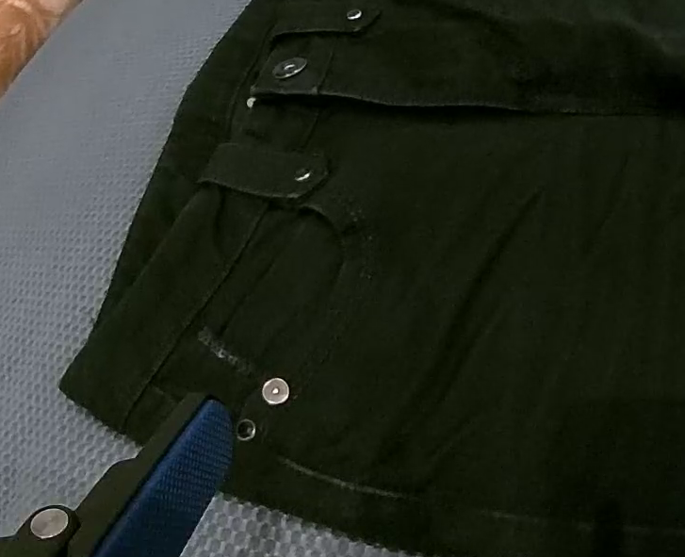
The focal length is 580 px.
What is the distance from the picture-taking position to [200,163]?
0.783ft

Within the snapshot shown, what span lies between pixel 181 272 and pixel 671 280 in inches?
6.78

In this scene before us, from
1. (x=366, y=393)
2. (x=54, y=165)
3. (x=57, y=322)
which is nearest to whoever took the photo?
(x=366, y=393)

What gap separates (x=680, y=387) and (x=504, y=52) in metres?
0.159

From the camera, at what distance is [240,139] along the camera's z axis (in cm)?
24.2

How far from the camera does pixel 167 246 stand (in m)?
0.215

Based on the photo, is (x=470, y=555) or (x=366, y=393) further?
(x=366, y=393)

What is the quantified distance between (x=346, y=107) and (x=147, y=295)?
114 mm

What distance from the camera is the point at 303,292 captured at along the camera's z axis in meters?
0.200

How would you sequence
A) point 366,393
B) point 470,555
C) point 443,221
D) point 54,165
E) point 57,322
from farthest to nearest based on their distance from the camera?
point 54,165 > point 57,322 > point 443,221 > point 366,393 > point 470,555

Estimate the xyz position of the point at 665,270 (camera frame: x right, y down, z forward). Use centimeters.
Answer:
(10.7, -0.1, 17.3)

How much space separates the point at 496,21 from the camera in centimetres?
23.9

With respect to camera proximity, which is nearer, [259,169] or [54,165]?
[259,169]

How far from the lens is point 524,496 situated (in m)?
0.152

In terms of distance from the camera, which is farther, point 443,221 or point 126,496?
point 443,221

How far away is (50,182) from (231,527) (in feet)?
0.718

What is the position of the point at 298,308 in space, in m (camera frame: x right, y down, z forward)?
(-0.015, 0.010, 0.197)

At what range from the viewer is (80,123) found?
12.49 inches

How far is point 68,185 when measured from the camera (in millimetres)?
290

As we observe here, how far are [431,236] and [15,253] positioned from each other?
0.219m

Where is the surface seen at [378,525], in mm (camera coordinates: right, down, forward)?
(8, 72, 159)

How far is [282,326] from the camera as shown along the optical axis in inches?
7.66

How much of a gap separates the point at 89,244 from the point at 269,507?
6.28 inches
